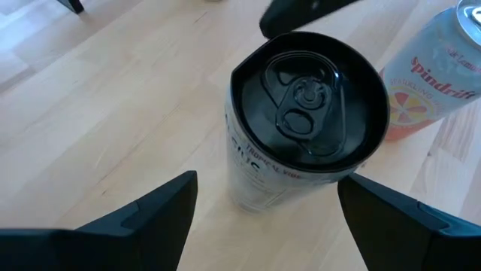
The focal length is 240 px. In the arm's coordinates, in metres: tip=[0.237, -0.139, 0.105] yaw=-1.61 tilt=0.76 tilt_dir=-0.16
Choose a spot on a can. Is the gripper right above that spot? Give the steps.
Can: pixel (308, 104)
Going straight down, the gripper lands at: (265, 180)
Error right in the picture ~ 0.011 m
Error up in the picture ~ 0.020 m
Picture right, in the arm's axes = (cos(yaw), sin(yaw)) = (cos(-1.61), sin(-1.61)) = (-0.039, -0.999)
Picture up, in the arm's axes = (-sin(yaw), cos(yaw)) = (0.999, -0.039)
Move = error right * picture right + error up * picture up = 0.011 * (-0.039, -0.999) + 0.020 * (0.999, -0.039) = (0.020, -0.012) m
New position = tip + move = (0.237, -0.139) + (0.020, -0.012) = (0.257, -0.151) m
Distance to move = sqrt(0.020**2 + (-0.012)**2) = 0.023 m
Lined up (within 0.02 m)? 0.023 >= 0.02, so no
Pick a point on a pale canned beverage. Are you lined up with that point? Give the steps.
Pale canned beverage: pixel (431, 74)
Going straight down, the gripper lands at: (265, 180)
Error right in the picture ~ 0.124 m
Error up in the picture ~ 0.080 m
Picture right, in the arm's axes = (cos(yaw), sin(yaw)) = (cos(-1.61), sin(-1.61)) = (-0.039, -0.999)
Picture up, in the arm's axes = (-sin(yaw), cos(yaw)) = (0.999, -0.039)
Move = error right * picture right + error up * picture up = 0.124 * (-0.039, -0.999) + 0.080 * (0.999, -0.039) = (0.075, -0.127) m
New position = tip + move = (0.237, -0.139) + (0.075, -0.127) = (0.312, -0.266) m
Distance to move = sqrt(0.075**2 + (-0.127)**2) = 0.147 m
Lined up (within 0.02 m)? 0.147 >= 0.02, so no
